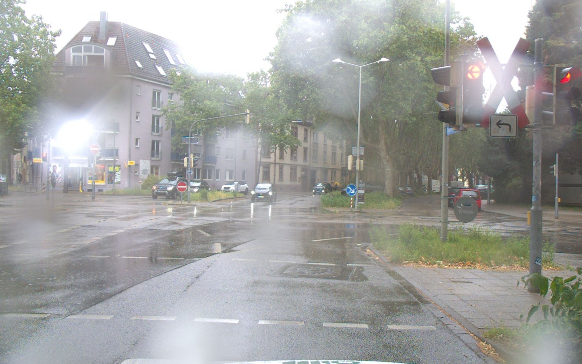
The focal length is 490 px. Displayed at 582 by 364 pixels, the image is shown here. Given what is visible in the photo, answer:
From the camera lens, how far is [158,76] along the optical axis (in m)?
56.4

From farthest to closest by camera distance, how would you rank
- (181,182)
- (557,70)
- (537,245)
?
(181,182), (537,245), (557,70)

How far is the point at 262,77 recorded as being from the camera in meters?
65.0

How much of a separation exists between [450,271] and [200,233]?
75.4ft

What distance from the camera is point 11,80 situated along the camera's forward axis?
33954 millimetres

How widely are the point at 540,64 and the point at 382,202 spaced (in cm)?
2611

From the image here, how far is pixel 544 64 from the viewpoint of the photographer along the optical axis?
22.9 feet

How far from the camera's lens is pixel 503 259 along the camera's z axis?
369 inches

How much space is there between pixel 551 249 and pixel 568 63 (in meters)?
4.05

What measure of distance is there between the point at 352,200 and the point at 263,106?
3779cm

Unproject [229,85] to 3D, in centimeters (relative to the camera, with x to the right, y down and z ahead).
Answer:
(-744, -997, 5489)

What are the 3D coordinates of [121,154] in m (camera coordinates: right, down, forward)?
(-18.71, -2.53, 52.61)

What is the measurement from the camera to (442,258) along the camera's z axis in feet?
30.9

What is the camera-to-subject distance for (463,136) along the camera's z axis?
720 cm

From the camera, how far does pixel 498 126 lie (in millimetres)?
6996

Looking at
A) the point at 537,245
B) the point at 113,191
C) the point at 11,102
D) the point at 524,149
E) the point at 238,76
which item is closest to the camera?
the point at 537,245

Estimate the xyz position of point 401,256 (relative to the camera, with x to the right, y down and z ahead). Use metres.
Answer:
(2.02, 1.42, 9.35)

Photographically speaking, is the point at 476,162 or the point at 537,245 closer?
the point at 476,162

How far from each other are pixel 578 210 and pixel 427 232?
502 cm

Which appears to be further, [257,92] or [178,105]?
[257,92]

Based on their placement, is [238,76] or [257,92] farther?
[257,92]

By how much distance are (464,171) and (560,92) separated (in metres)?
1.67

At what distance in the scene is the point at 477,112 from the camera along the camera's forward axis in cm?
681
